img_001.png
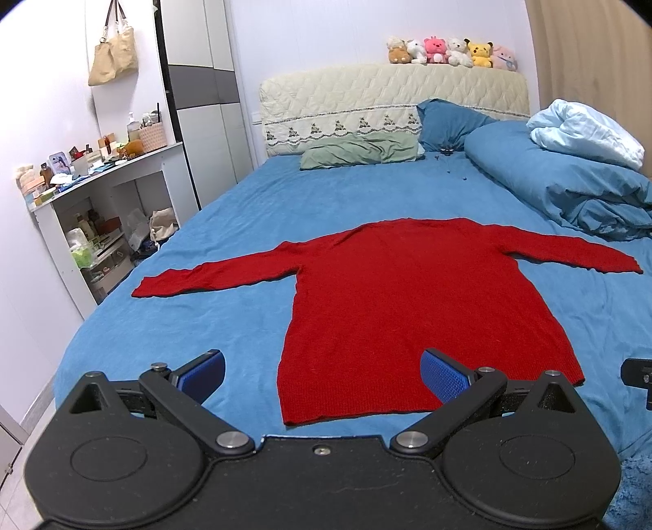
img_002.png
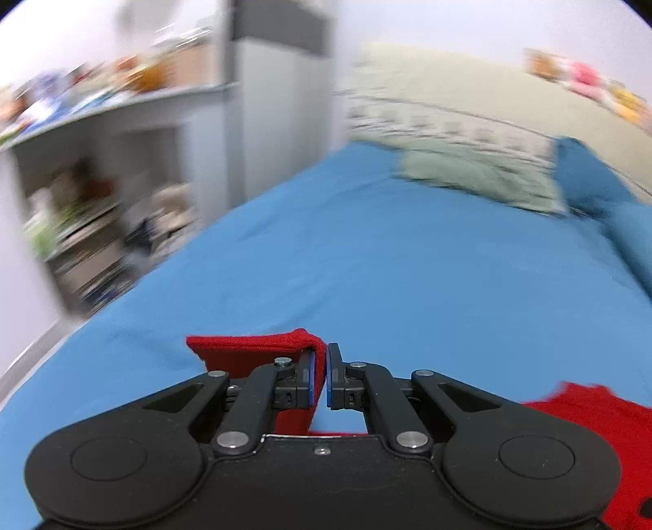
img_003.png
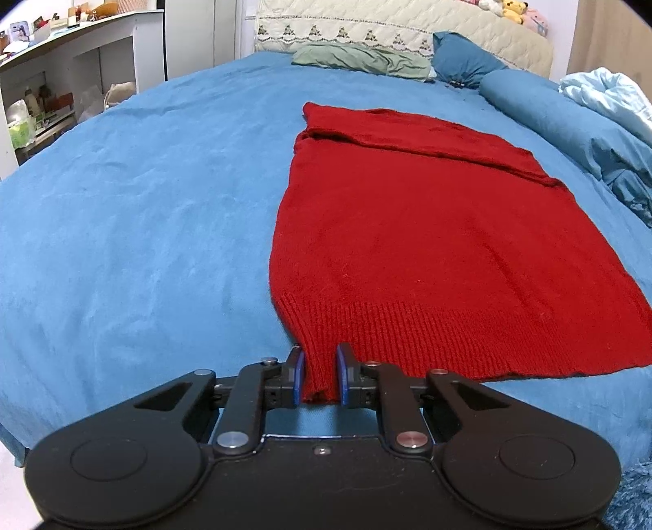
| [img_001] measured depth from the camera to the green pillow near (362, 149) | 1.47 m |
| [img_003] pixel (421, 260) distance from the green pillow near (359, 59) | 1.31 m |
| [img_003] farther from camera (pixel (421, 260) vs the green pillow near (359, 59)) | the green pillow near (359, 59) |
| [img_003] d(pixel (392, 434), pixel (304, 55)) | 1.49 m |
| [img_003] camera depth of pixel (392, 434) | 0.06 m |
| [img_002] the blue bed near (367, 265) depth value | 0.54 m |
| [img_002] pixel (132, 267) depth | 0.91 m |
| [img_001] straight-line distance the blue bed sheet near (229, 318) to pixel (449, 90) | 1.87 m |
